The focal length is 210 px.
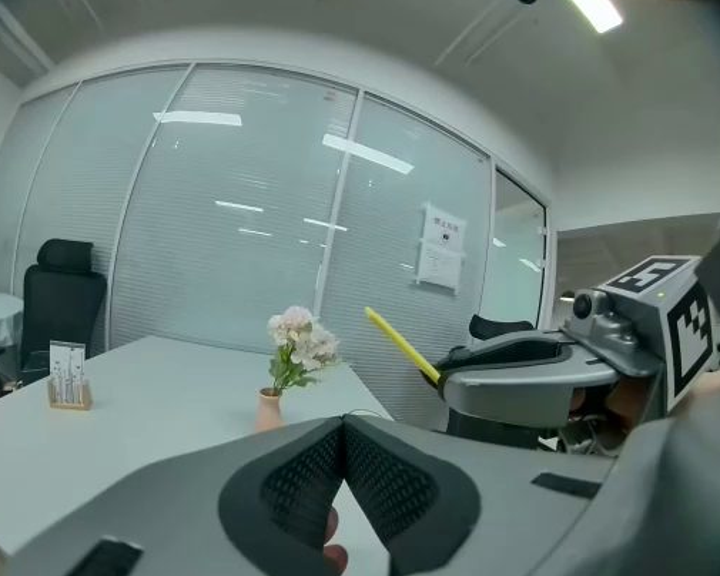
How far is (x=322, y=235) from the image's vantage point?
1.079 meters

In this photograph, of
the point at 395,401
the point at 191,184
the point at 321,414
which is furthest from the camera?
the point at 395,401

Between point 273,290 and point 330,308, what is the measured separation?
302 mm

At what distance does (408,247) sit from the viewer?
124.8 cm

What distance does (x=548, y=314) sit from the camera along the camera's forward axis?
184.9 centimetres

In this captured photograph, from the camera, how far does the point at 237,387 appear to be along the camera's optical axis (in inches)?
22.89

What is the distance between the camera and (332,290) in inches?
43.35

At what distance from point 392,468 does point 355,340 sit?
3.625 ft

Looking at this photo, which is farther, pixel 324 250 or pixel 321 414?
pixel 324 250

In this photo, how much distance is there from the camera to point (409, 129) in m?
1.269

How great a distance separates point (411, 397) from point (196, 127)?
2.051 meters

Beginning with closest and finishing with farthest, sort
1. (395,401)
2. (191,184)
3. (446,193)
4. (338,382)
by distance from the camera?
(338,382)
(191,184)
(395,401)
(446,193)

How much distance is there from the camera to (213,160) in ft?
2.946

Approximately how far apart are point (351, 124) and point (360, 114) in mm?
115

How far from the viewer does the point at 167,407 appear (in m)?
0.369

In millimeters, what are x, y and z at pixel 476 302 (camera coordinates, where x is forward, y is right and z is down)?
(1433, 830, 97)

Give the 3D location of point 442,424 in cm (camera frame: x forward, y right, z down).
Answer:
(135.9, 62.3, 99.0)

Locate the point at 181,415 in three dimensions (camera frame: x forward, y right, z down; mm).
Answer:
(361, -419, 296)

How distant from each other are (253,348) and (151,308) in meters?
0.568

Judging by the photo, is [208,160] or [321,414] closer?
[321,414]

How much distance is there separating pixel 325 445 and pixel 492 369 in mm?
100

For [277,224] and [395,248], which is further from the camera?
[395,248]

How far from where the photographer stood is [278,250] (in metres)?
1.009
